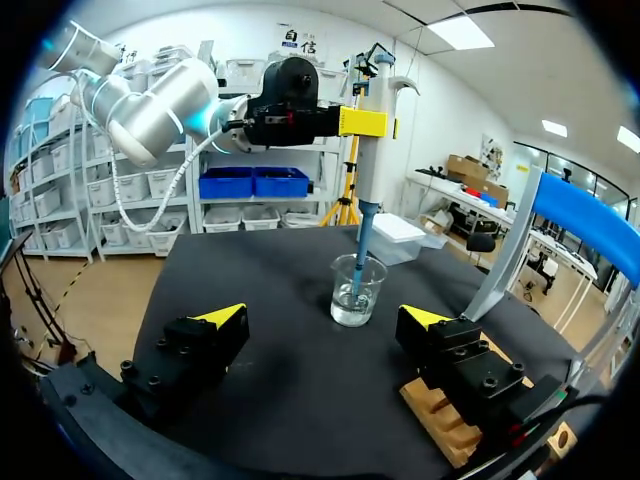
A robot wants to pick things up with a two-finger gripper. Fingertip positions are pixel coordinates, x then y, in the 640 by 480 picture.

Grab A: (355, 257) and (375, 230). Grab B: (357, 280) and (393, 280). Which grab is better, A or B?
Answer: A

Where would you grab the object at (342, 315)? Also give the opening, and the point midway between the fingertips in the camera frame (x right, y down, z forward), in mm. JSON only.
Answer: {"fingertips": [[346, 252], [381, 233]], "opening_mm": 78, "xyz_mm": [49, 10, 242]}

